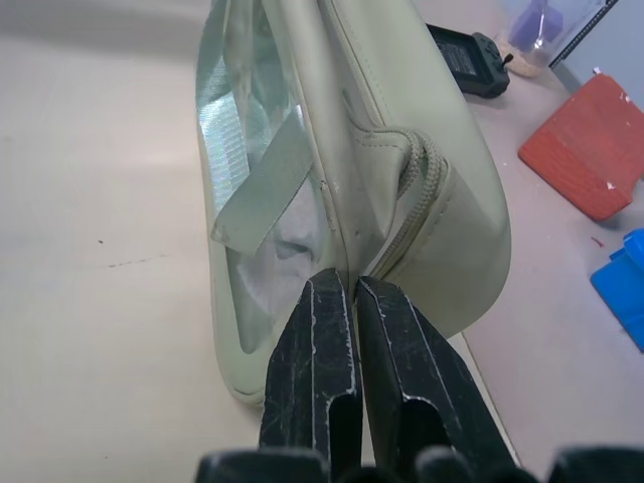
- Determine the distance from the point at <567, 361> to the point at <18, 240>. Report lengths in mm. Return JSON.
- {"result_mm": 383}
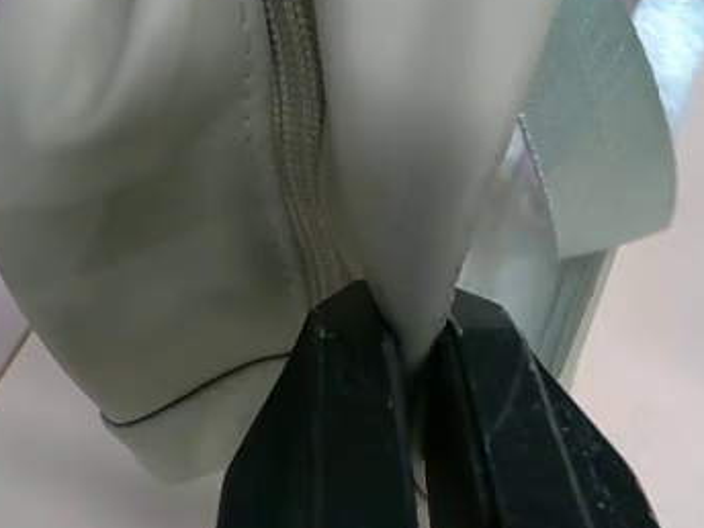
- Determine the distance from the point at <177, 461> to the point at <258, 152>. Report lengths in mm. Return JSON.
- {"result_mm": 86}
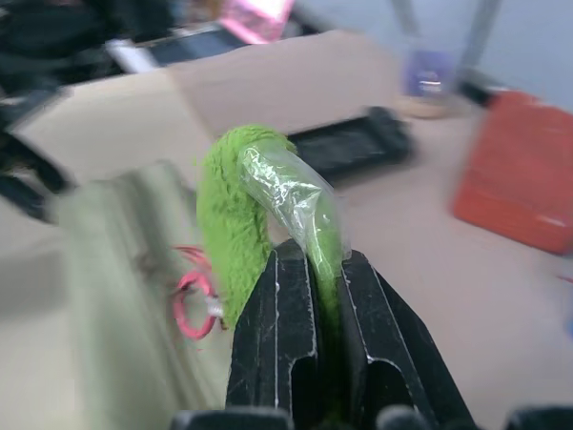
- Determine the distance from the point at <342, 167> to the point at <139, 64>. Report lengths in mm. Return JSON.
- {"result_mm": 717}
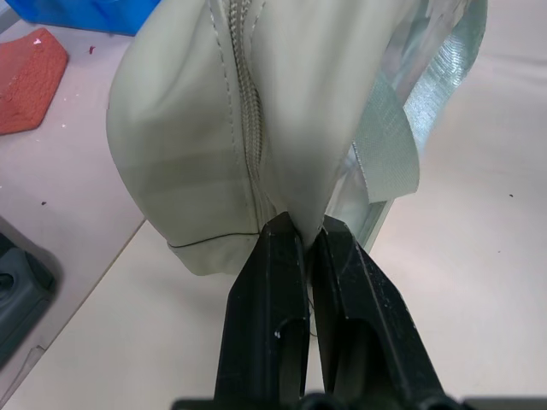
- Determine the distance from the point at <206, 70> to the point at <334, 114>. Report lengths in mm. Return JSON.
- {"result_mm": 33}
